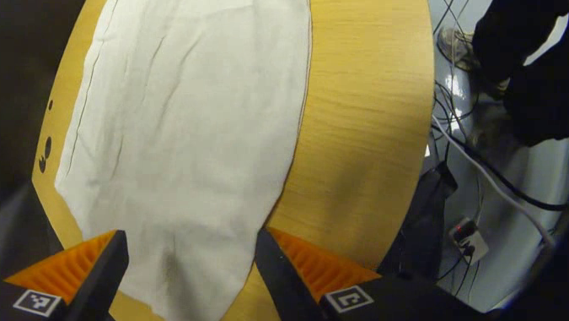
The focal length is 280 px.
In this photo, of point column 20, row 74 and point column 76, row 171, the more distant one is point column 20, row 74.
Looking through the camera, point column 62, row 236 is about 32.6 cm away.
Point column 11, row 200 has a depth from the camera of 42.6 cm.
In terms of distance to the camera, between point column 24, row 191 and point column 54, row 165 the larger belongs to point column 24, row 191.
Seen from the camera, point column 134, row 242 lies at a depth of 21.4 cm.
